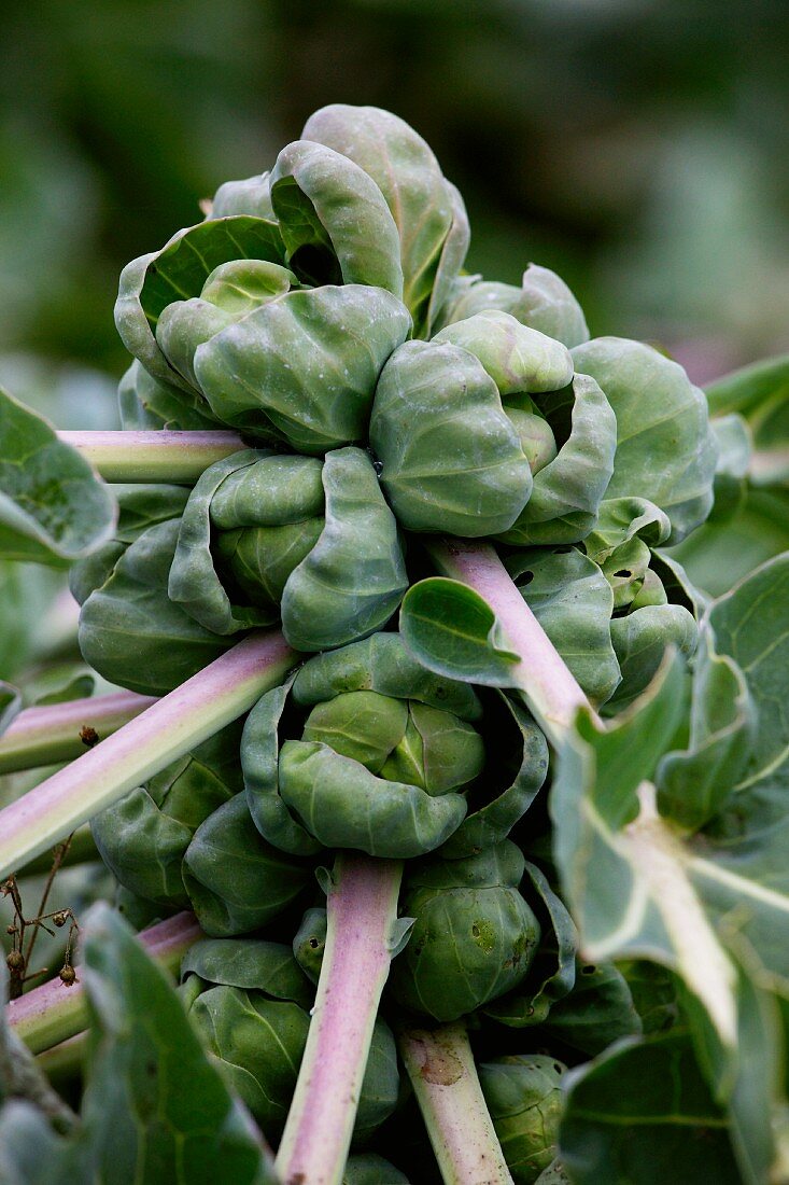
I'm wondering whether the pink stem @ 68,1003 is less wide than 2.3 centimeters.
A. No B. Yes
B.

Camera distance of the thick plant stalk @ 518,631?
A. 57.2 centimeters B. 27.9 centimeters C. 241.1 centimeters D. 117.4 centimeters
B.

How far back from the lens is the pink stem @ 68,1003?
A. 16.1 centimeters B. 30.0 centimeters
B.

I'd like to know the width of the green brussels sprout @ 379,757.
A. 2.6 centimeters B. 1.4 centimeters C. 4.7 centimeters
C.

